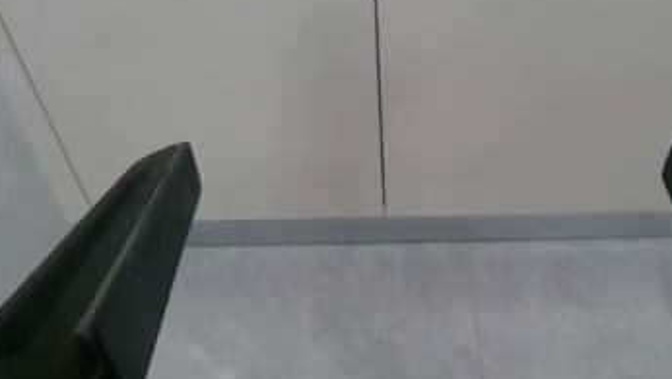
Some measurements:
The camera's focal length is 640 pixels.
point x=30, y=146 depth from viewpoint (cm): 85.2
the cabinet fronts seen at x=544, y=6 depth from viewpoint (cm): 68.5
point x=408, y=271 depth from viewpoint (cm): 99.9
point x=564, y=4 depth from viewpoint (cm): 68.2
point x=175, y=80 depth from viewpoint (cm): 77.8
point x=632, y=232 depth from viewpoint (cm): 100.6
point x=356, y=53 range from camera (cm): 74.1
